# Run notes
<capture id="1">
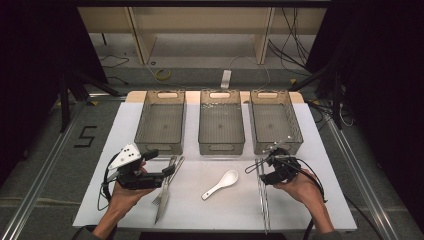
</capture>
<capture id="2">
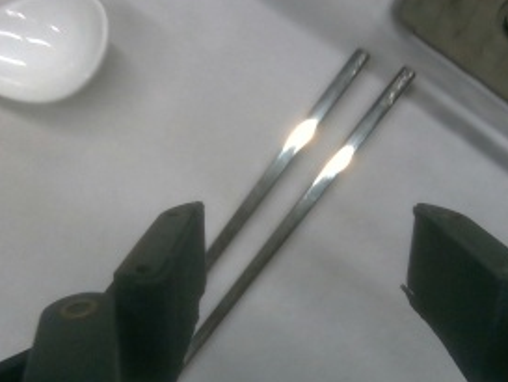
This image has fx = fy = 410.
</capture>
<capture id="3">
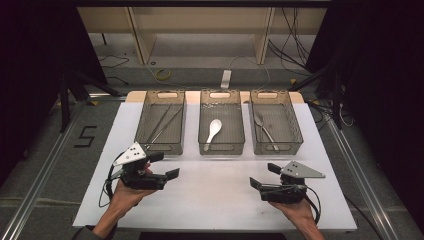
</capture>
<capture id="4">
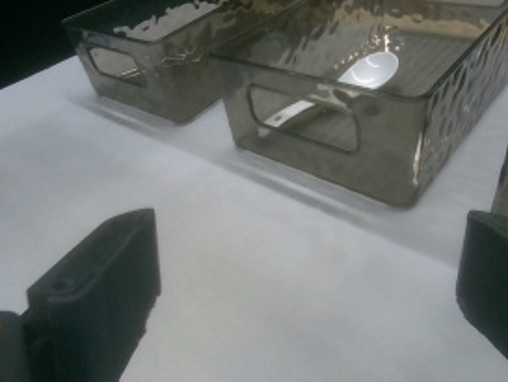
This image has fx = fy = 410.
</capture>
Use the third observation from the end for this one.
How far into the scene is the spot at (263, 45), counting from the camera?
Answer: 16.4 centimetres.
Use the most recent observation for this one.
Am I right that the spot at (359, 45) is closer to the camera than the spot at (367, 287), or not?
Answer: No.
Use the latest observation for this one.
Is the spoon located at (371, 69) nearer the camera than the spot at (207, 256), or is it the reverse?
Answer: The spot at (207, 256).
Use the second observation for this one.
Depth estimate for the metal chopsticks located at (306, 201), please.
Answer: 15.6 centimetres.
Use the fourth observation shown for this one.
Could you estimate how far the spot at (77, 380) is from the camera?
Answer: 6.5 centimetres.
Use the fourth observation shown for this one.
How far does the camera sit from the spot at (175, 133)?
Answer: 35.5 centimetres.
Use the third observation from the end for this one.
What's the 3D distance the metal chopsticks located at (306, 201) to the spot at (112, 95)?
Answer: 8.6 centimetres.
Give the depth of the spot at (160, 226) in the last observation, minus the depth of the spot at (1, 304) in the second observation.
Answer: 11.8 centimetres.
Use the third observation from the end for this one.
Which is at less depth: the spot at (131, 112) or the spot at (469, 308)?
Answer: The spot at (469, 308).
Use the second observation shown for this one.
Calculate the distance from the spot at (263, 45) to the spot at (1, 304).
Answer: 14.1 centimetres.
